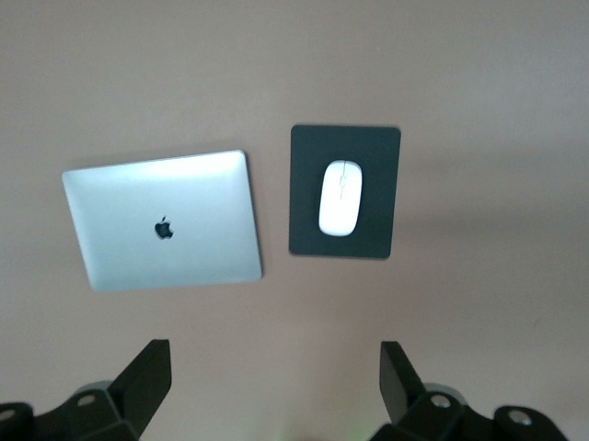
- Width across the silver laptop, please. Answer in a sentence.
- Width-wise, the silver laptop comes in at 21.2 centimetres.
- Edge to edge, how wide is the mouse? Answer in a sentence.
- Measured across, the mouse comes to 5.8 centimetres.
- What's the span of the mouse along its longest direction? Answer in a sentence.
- In real life, the mouse is about 11.5 centimetres long.
